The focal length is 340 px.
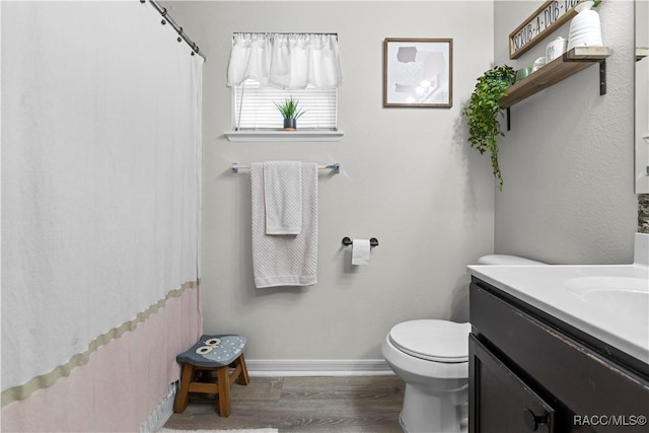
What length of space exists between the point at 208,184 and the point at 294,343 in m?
1.08

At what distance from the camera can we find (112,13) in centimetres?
115

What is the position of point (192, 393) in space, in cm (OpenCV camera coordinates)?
(-71, 95, 180)

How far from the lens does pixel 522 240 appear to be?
1732 mm

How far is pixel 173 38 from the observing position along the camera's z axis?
1618 mm

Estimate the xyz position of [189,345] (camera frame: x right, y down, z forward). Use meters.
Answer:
(-0.73, 0.69, 1.81)

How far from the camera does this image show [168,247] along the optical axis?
158 cm

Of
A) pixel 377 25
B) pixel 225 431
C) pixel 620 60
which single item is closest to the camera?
pixel 620 60

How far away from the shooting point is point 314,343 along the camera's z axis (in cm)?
202

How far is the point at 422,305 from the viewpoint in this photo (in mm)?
2021

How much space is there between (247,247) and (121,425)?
101 cm

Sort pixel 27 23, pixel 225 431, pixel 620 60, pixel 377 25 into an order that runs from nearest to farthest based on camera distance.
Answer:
1. pixel 27 23
2. pixel 620 60
3. pixel 225 431
4. pixel 377 25

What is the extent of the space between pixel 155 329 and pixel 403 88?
1.80m

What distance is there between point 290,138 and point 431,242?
3.42ft

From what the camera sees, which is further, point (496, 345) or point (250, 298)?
point (250, 298)

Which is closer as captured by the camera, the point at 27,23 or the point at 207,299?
the point at 27,23

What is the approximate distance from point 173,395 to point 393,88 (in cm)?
204

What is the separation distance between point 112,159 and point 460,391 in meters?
1.60

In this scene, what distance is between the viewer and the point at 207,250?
6.60 ft

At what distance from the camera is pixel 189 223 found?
5.94 ft

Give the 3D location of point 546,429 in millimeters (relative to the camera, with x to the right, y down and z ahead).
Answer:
(435, 418, 662)

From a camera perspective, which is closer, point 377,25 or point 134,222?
point 134,222

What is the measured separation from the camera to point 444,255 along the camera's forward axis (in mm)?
2020
